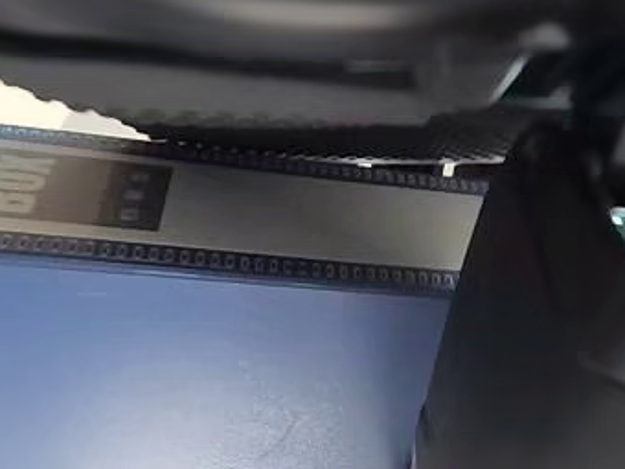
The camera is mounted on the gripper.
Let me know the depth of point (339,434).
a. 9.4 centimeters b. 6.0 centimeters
a
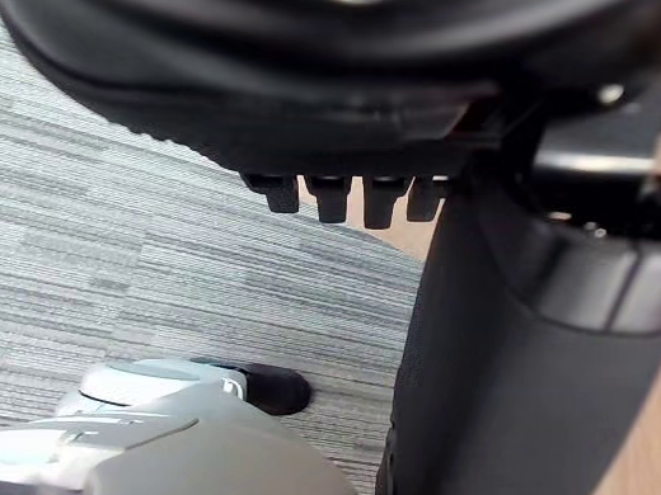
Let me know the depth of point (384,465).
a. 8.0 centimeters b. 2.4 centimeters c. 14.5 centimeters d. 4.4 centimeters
a
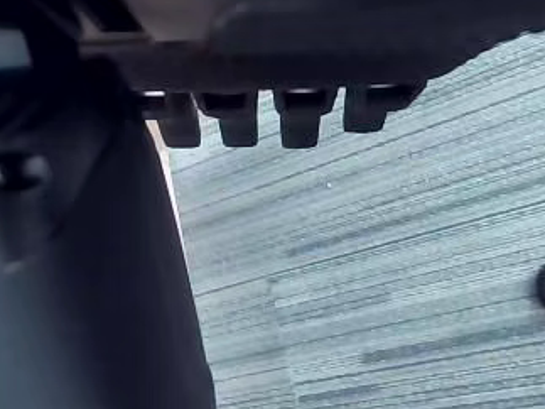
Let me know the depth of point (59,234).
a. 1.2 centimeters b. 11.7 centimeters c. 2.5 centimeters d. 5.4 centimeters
d
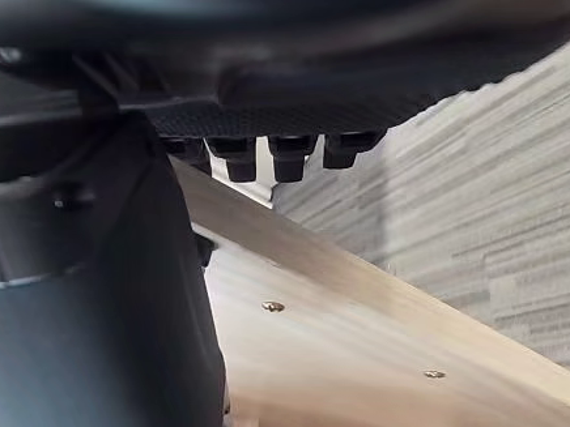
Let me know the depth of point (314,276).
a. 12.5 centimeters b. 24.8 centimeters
a
